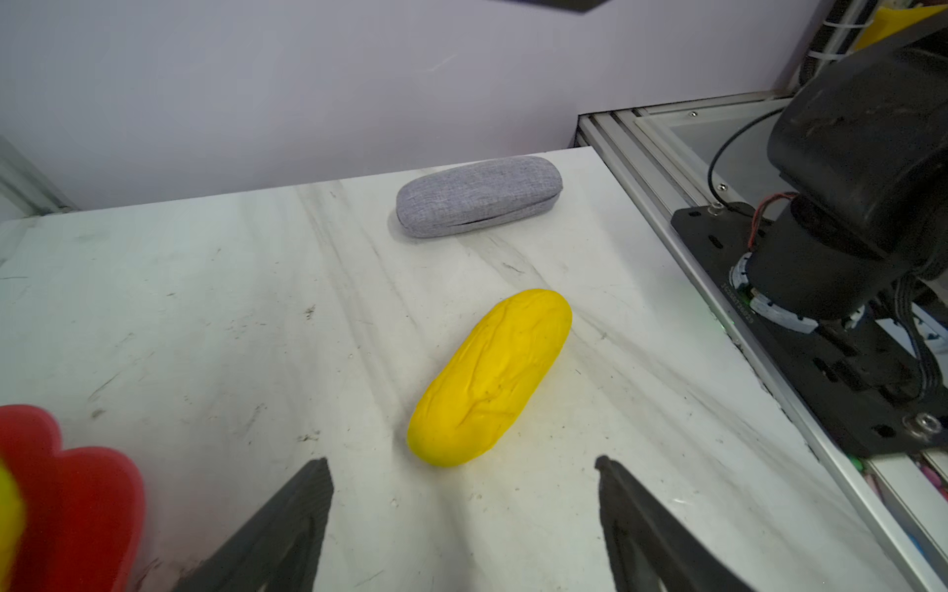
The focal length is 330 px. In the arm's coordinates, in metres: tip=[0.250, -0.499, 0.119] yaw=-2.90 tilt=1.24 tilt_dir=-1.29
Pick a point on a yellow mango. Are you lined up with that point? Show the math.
Yellow mango: at (472, 403)
Spot straight below the gripper: (486, 550)
Offset right in the picture ≈ -0.002 m
Offset up in the picture ≈ 0.050 m
Picture right, in the arm's axes = (cos(yaw), sin(yaw)) = (cos(-2.90), sin(-2.90)) = (-0.971, -0.239)
Picture up, in the arm's axes = (-sin(yaw), cos(yaw)) = (0.239, -0.971)
Move = offset right * picture right + offset up * picture up = -0.002 * (-0.971, -0.239) + 0.050 * (0.239, -0.971) = (0.014, -0.048) m
New position = tip + move = (0.250, -0.499) + (0.014, -0.048) = (0.264, -0.547) m
Length of the move = sqrt(0.014^2 + (-0.048)^2) = 0.050 m
Lined up (within 0.02 m)? 0.050 >= 0.02, so no
